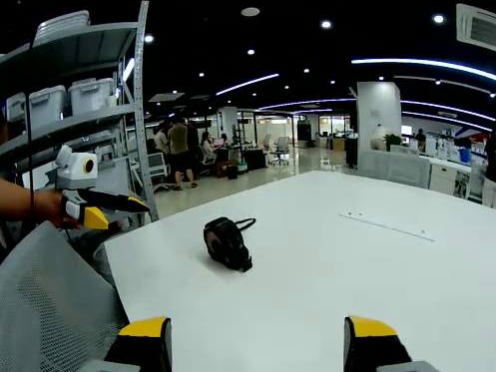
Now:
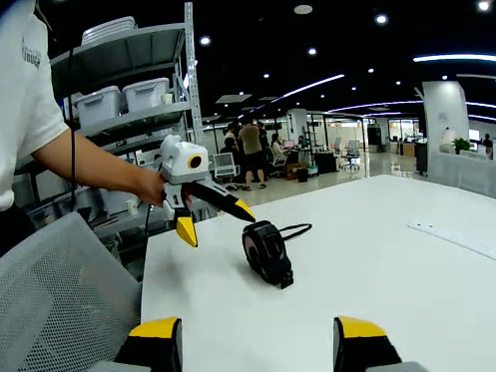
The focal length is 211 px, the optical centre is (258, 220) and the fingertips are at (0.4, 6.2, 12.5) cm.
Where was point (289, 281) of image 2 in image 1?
[248, 266]
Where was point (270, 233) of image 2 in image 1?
[231, 227]
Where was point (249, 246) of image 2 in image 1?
[212, 240]
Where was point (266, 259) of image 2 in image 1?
[229, 249]
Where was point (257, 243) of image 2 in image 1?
[220, 237]
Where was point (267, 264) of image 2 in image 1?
[230, 253]
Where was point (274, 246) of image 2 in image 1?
[236, 238]
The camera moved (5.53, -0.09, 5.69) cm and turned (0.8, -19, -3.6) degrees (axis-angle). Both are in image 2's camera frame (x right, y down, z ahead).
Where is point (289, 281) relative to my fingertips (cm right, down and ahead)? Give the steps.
In image 1: (248, 266)
Lens distortion: small
Corrected for the turn = (248, 266) rotated by (-0.8, 19, 3.6) degrees = (317, 272)
Disparity in x = 317 - 289 = 28 px
Pixels from centre = 317 - 258 = 59 px
Depth = (focal length × move right - pixels from centre × move ahead) / disparity = (211 × 5.53 - 59 × 5.69) / 28 = (1166.83 - 335.71) / 28 = 831.12 / 28 = 29.7 cm
Right of the camera ≈ 4.4 cm
Down from the camera ≈ 9.0 cm
Offset = (right, down, depth) - fingertips = (4.4, 9.0, 29.7) - (0.4, 6.2, 12.5) = (4.0, 2.8, 17.2) cm
Between the fingers? no
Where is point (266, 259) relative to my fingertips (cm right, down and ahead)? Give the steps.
In image 1: (229, 249)
Lens distortion: small
Corrected for the turn = (229, 249) rotated by (-0.8, 19, 3.6) degrees = (298, 253)
Disparity in x = 298 - 266 = 32 px
Pixels from centre = 298 - 258 = 40 px
Depth = (focal length × move right - pixels from centre × move ahead) / disparity = (211 × 5.53 - 40 × 5.69) / 32 = (1166.83 - 227.6) / 32 = 939.23 / 32 = 29.4 cm
Right of the camera ≈ 1.1 cm
Down from the camera ≈ 5.6 cm
Offset = (right, down, depth) - fingertips = (1.1, 5.6, 29.4) - (0.4, 6.2, 12.5) = (0.7, -0.6, 16.9) cm
Between the fingers? no
